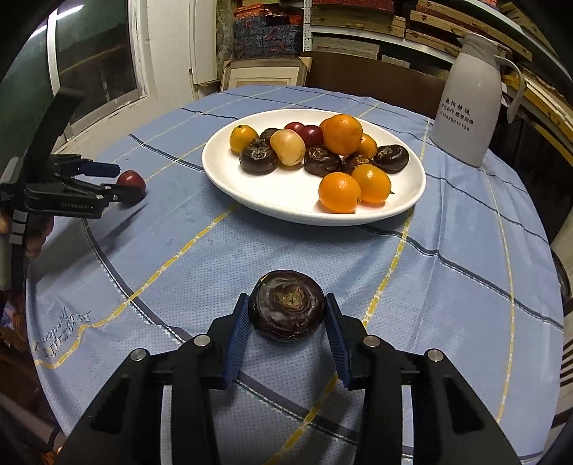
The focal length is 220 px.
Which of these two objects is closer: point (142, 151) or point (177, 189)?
point (177, 189)

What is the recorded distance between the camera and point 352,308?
0.14 m

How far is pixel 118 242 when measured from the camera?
17.8 centimetres

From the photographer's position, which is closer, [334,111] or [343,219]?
[343,219]

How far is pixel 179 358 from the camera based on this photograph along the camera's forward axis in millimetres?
63

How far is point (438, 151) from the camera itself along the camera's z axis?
0.34 meters

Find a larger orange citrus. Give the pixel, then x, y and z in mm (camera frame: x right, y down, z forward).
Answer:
(343, 134), at (55, -110, 198)

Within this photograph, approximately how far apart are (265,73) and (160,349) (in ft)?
4.87

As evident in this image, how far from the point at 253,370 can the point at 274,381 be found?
0.57 inches

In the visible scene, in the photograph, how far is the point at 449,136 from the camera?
1.034 feet

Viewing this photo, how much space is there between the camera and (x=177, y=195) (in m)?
0.22

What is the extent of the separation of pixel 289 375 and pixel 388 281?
3.87 inches

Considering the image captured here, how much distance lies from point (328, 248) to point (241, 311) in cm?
10.0

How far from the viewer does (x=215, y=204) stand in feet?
0.69

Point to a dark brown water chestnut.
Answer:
(287, 304)

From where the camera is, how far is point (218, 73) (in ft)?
3.87

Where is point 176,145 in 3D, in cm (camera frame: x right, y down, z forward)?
(-19.1, -16.9, 31.6)

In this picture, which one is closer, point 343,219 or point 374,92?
point 343,219

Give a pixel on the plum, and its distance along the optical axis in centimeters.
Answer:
[129, 177], 19.8 centimeters

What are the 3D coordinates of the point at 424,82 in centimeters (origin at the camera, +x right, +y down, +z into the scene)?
(69.2, -82.2, 72.9)
